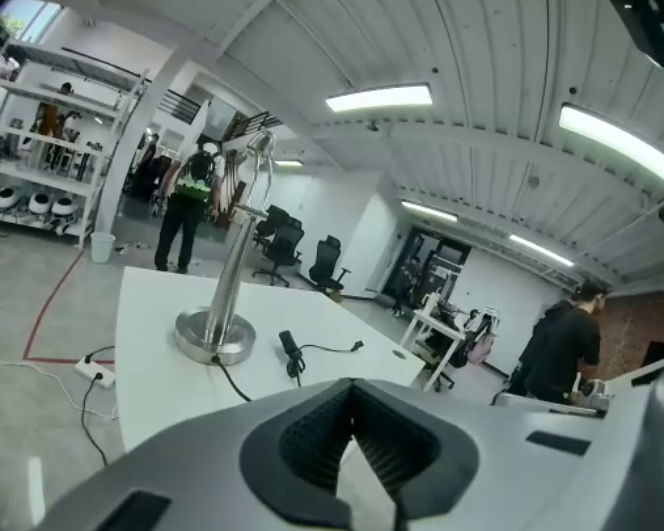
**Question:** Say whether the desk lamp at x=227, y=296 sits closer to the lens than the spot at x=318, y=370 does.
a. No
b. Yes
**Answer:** b

